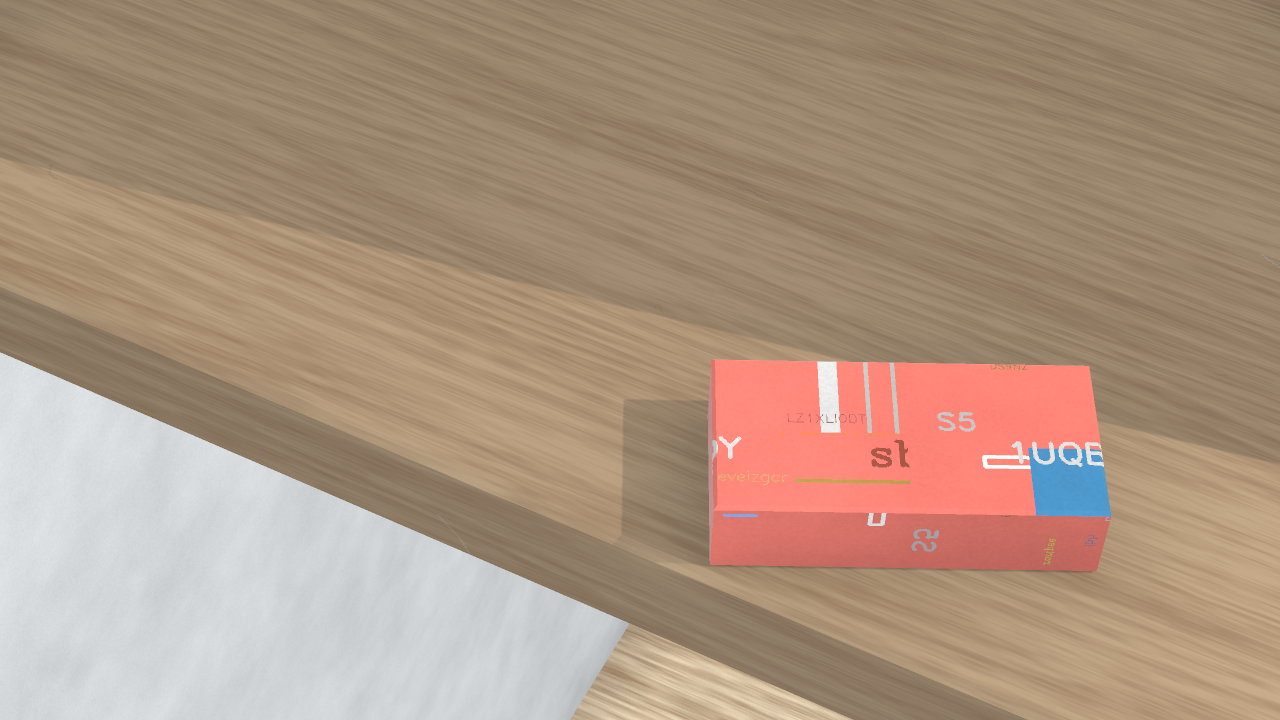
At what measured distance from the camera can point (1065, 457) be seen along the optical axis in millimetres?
501

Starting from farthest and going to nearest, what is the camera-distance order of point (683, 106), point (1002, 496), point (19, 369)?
point (19, 369) > point (683, 106) > point (1002, 496)

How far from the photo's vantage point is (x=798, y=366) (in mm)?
516

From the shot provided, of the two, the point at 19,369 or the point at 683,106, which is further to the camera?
the point at 19,369

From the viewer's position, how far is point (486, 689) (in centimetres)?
126.1

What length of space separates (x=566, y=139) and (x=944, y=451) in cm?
13.8

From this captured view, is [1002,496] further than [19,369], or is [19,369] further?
[19,369]

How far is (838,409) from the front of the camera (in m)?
0.508

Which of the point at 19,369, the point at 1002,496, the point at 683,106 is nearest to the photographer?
the point at 1002,496

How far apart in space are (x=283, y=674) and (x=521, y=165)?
467 mm

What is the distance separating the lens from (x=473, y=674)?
1231 mm

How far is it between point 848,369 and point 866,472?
2.8 cm

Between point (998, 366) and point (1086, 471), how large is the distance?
0.032 meters

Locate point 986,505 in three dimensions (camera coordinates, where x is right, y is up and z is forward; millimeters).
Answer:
(70, -29, 493)

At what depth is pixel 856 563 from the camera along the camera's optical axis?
505mm

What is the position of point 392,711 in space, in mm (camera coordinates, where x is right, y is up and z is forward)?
(-115, -164, 1139)

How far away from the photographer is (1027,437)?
0.504 m

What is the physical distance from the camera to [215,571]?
35.46 inches

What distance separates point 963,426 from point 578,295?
99mm

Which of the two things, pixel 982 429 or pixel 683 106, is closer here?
pixel 982 429

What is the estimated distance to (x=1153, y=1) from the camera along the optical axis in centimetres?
62.5

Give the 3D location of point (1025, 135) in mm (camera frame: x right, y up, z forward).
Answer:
(93, 54, 592)

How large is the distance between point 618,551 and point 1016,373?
92mm
